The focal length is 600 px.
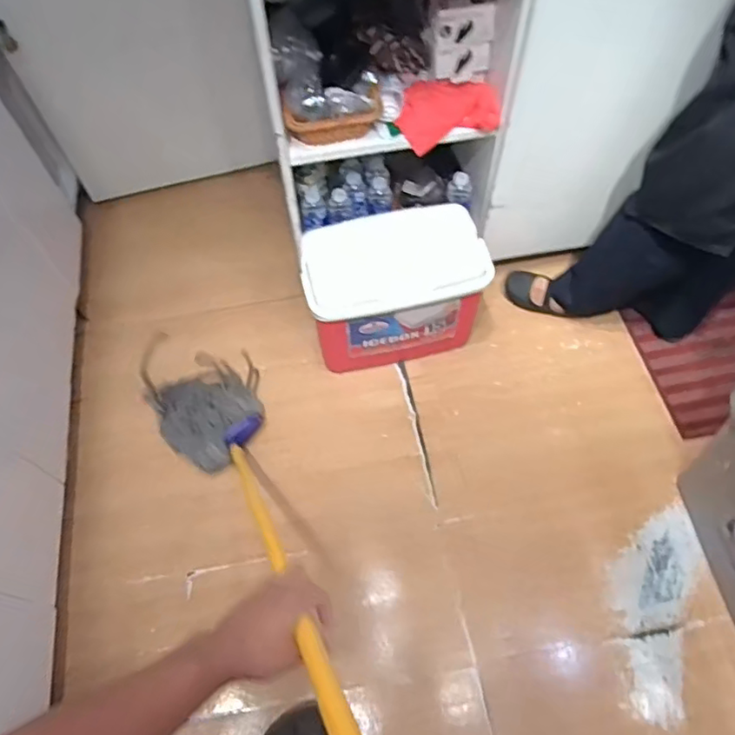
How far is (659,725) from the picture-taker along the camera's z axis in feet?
3.69

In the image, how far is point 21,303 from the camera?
3.700 ft

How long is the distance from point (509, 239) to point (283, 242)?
0.67m

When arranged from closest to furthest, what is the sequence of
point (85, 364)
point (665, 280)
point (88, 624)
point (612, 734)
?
point (612, 734) < point (88, 624) < point (665, 280) < point (85, 364)

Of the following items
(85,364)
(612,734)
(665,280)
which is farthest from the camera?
(85,364)

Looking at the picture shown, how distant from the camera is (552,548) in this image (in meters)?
1.30

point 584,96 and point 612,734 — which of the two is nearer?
point 612,734

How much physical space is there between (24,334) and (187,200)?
2.932 feet

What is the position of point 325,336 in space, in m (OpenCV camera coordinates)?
(-0.107, -0.078, 1.511)

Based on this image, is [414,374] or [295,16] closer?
[295,16]

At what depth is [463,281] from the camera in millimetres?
1300

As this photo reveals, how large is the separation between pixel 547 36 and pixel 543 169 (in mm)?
288

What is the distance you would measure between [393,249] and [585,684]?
97.4cm

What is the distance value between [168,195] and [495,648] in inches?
62.08

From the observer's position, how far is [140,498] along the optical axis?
1.36m

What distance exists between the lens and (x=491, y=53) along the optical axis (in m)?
1.21

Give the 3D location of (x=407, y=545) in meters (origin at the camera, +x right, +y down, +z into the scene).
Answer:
(0.088, 0.394, 1.325)

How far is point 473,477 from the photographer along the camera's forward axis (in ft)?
4.51

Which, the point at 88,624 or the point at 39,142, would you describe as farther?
the point at 39,142

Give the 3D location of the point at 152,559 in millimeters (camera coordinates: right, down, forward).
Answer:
(-472, 420, 1306)

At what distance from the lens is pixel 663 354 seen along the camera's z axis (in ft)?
5.00

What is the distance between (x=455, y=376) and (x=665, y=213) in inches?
22.92

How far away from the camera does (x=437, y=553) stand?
4.252ft
